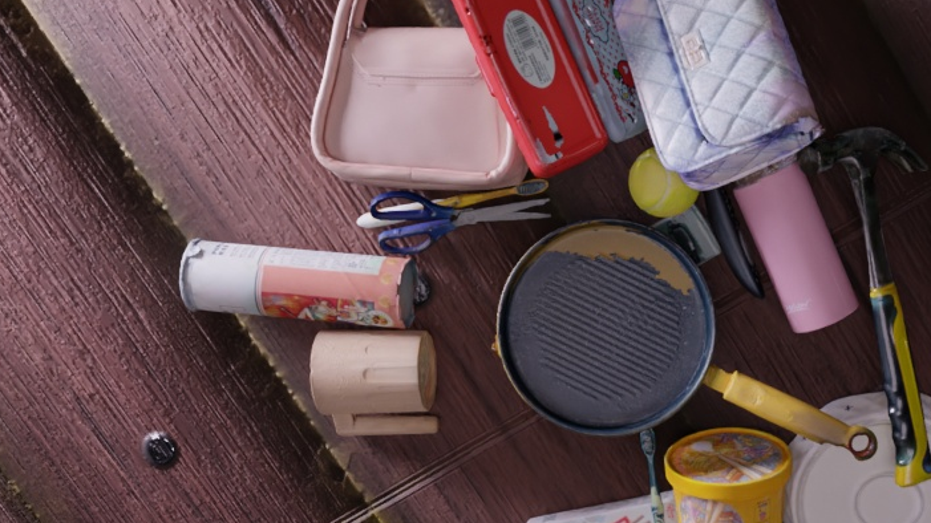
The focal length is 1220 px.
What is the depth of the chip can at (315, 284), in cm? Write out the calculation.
Edge pixels: (179, 273), (419, 294)
True span parallel to the image plane ≈ 23.2 cm
Span in the image = √((419 − 179)² + (294 − 273)²) = 241 px
Depth = focal length × true span / span in the image = 1220 × 23.2 / 241 = 117.4 cm
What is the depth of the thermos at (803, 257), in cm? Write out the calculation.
Edge pixels: (764, 173), (829, 327)
True span parallel to the image plane ≈ 14.9 cm
Span in the image = √((829 − 764)² + (327 − 173)²) = 167 px
Depth = focal length × true span / span in the image = 1220 × 14.9 / 167 = 108.9 cm
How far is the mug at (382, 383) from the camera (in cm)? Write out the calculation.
Edge pixels: (309, 381), (437, 381)
True span parallel to the image plane ≈ 12.5 cm
Span in the image = 437 − 309 = 128 px
Depth = focal length × true span / span in the image = 1220 × 12.5 / 128 = 119.1 cm
